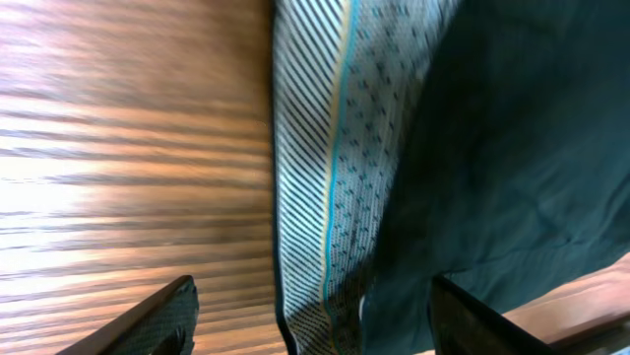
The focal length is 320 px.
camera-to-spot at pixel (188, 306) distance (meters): 0.09
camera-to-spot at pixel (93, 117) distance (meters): 0.08
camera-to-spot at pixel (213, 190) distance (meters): 0.10
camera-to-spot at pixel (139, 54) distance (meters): 0.08
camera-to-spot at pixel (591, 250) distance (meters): 0.24
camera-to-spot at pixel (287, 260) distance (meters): 0.12
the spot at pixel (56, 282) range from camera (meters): 0.10
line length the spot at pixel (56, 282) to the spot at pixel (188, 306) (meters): 0.04
